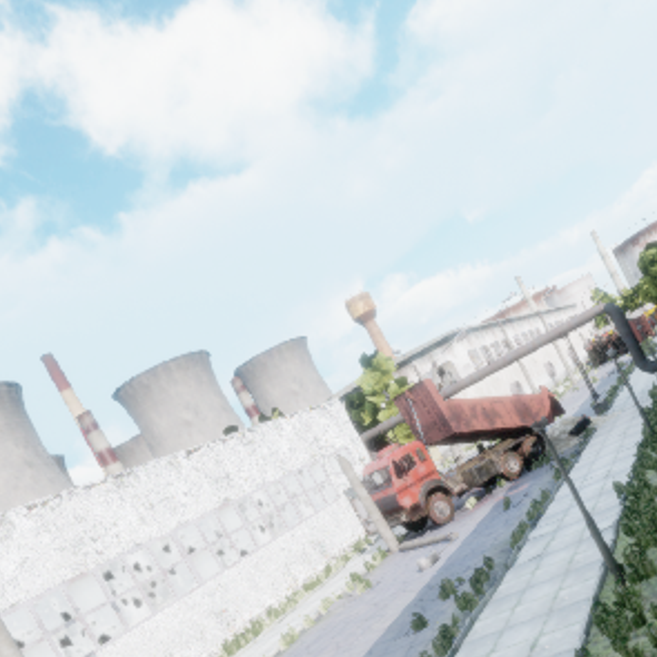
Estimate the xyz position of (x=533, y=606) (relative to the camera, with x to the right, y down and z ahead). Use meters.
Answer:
(4.05, 5.53, 12.97)

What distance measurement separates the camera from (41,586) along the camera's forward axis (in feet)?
74.5

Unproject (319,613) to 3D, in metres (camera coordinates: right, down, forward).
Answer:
(-0.33, 10.14, 24.09)

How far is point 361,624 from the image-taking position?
1923 centimetres

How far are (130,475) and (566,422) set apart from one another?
20082mm

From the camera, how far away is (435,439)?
31556mm

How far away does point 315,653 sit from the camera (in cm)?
1884

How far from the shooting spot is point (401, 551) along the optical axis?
27678mm

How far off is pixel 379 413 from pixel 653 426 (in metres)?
24.2

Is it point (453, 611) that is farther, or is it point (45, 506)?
point (45, 506)

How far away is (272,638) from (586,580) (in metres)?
15.0

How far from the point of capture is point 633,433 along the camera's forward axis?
26.2 meters

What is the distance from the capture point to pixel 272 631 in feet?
84.5

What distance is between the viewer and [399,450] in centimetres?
2894

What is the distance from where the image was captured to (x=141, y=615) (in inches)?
1342

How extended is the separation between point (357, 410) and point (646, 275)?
39799mm

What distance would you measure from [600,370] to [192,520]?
191 feet

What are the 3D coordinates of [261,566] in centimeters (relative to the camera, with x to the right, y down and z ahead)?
(-288, 1054, 3050)

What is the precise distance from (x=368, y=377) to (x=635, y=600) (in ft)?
124
